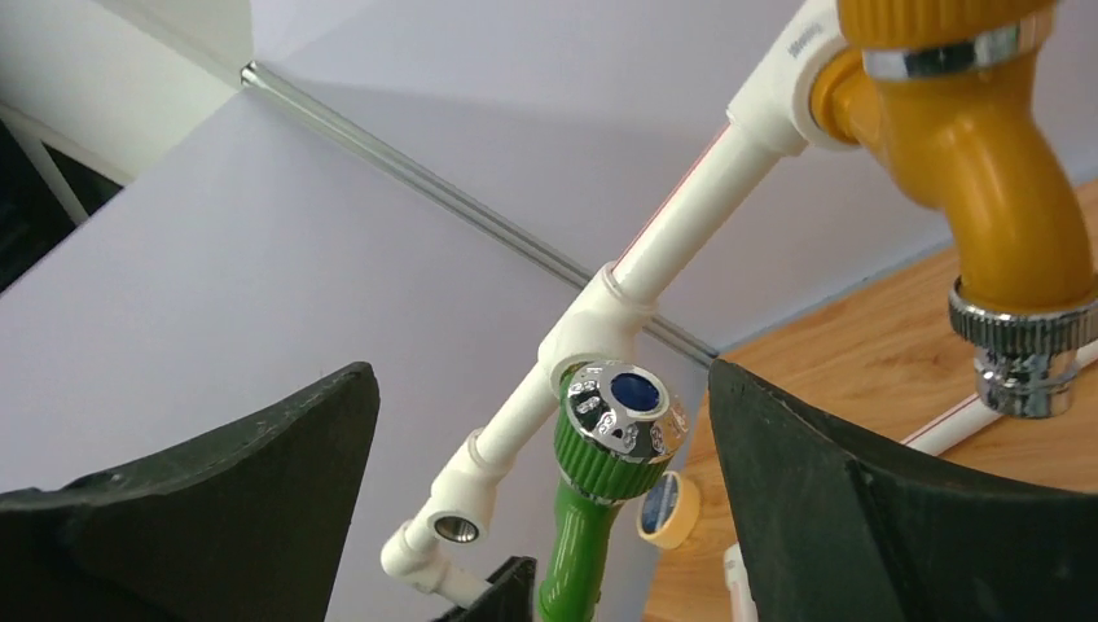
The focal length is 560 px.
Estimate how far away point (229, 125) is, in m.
0.892
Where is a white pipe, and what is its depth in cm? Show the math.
Location: (729, 169)
Opposite edges: (622, 291), (754, 140)
Span in the image = sqrt((754 - 622)^2 + (291 - 140)^2) = 201 px
Real span ≈ 8.4 cm
Depth = focal length * real span / span in the image = 560 * 8.4 / 201 = 23.4 cm
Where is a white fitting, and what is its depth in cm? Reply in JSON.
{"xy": [772, 103], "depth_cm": 18.7}
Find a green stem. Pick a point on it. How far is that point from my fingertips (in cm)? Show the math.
Where the fingertips would meet: pixel (521, 375), depth ≈ 14.9 cm
Green stem: pixel (570, 586), depth ≈ 18.0 cm
Ahead = object depth - fingertip depth = 18.0 - 14.9 = 3.1 cm
Right of the fingertips ≈ 1.5 cm
Down from the fingertips ≈ 7.3 cm
Total distance = sqrt(ahead^2 + right^2 + down^2) = sqrt(3.1^2 + 1.5^2 + 7.3^2) = 8.1 cm
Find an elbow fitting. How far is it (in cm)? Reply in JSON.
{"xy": [921, 97], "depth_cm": 10.8}
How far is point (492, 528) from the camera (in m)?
0.797
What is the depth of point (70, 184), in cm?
191.3
